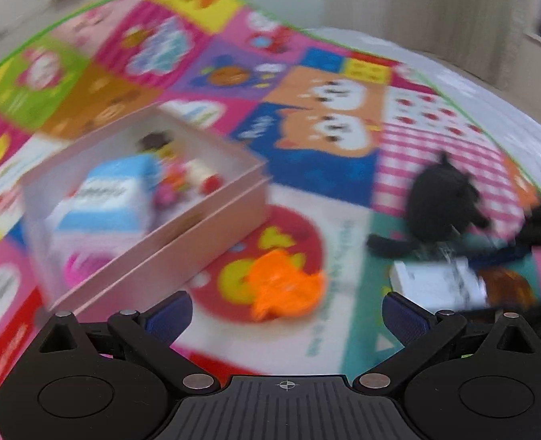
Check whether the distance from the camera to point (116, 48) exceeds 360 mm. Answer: yes
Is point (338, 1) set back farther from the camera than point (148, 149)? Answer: yes
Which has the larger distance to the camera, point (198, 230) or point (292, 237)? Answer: The farther one is point (292, 237).
